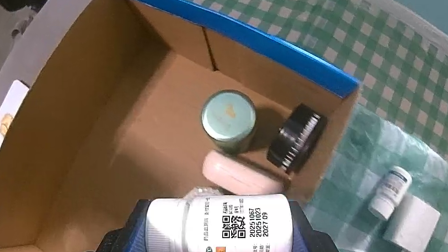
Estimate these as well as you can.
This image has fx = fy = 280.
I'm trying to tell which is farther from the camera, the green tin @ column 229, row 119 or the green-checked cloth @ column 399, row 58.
green-checked cloth
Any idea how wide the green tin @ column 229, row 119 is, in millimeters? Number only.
43
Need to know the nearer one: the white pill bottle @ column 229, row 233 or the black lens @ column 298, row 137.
white pill bottle
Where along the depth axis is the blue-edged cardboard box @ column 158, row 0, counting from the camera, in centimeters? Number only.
19.7
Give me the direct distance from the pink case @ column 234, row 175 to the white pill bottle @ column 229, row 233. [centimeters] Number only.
12.5
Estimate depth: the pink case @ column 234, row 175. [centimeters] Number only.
22.6
